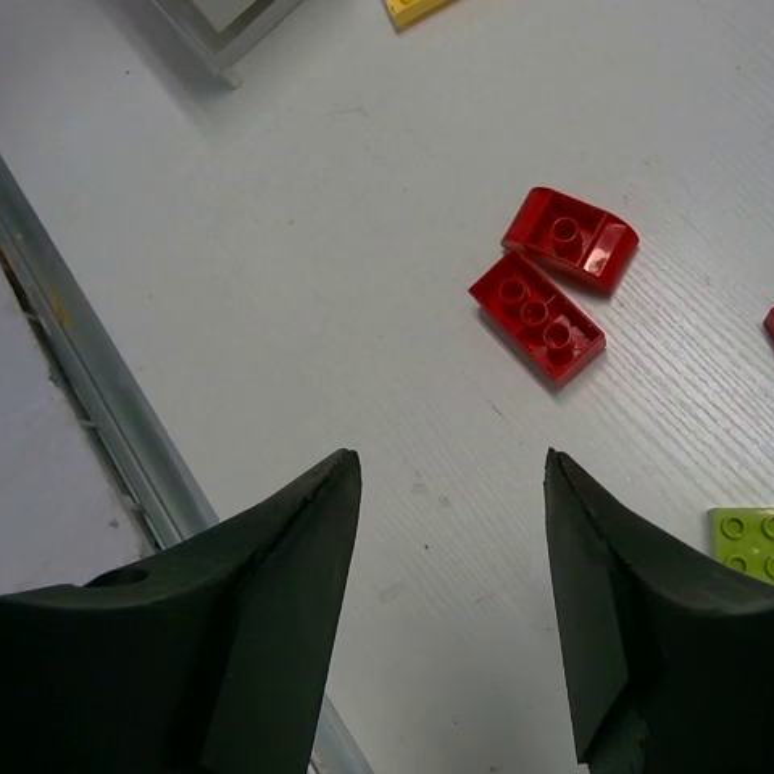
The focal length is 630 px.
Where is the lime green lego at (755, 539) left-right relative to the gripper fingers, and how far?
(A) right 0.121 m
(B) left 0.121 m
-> (A) right 0.121 m
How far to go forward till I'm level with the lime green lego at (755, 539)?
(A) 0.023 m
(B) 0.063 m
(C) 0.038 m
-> (C) 0.038 m
